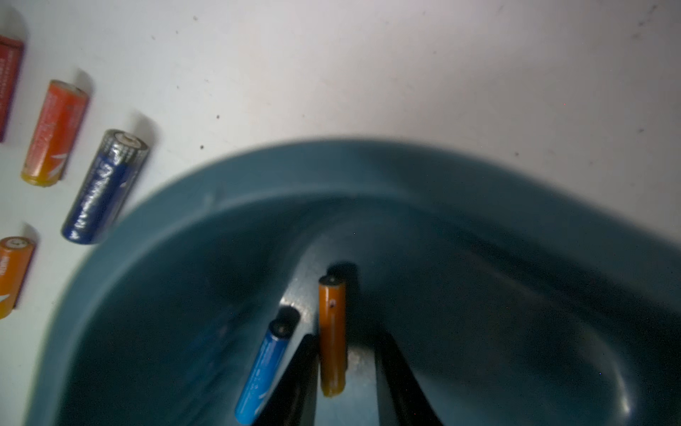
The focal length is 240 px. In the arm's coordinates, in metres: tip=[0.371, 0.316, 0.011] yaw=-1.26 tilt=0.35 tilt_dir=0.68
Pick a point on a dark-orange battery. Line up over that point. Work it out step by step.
Dark-orange battery: at (332, 332)
Spot straight below the gripper: (341, 349)
Gap right in the image ≈ -0.003 m
Gap up in the image ≈ 0.011 m
Image right, in the arm's axes = (cos(yaw), sin(yaw)) = (cos(-1.26), sin(-1.26)) = (0.306, -0.952)
Image up, in the arm's axes = (-sin(yaw), cos(yaw)) = (0.952, 0.306)
Move = gap right · image right + gap up · image up = -0.003 · (0.306, -0.952) + 0.011 · (0.952, 0.306) = (0.010, 0.006) m
Goal = tip + move = (0.371, 0.316) + (0.010, 0.006) = (0.381, 0.322) m
Length of the move = √(0.010² + 0.006²) = 0.012 m
Lined up before the move (within 0.02 m)? 0.012 < 0.02, so yes
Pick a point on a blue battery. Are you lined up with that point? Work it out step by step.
Blue battery: at (263, 372)
Spot straight below the gripper: (341, 349)
Gap right in the image ≈ -0.030 m
Gap up in the image ≈ -0.008 m
Image right, in the arm's axes = (cos(yaw), sin(yaw)) = (cos(-1.26), sin(-1.26)) = (0.306, -0.952)
Image up, in the arm's axes = (-sin(yaw), cos(yaw)) = (0.952, 0.306)
Move = gap right · image right + gap up · image up = -0.030 · (0.306, -0.952) + (-0.008) · (0.952, 0.306) = (-0.017, 0.026) m
Goal = tip + move = (0.371, 0.316) + (-0.017, 0.026) = (0.354, 0.342) m
Length of the move = √((-0.017)² + 0.026²) = 0.031 m
Lined up (within 0.02 m)? 0.031 ≥ 0.02, so no
